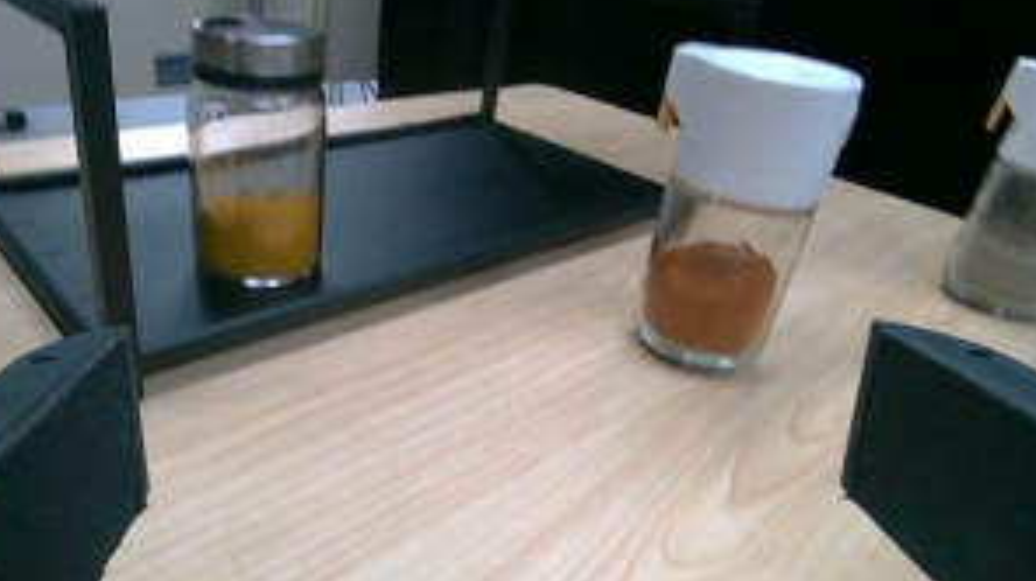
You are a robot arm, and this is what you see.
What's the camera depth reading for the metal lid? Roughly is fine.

Approx. 0.34 m.

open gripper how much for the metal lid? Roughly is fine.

Approx. 0.03 m.

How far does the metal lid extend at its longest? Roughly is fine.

Approx. 0.06 m.

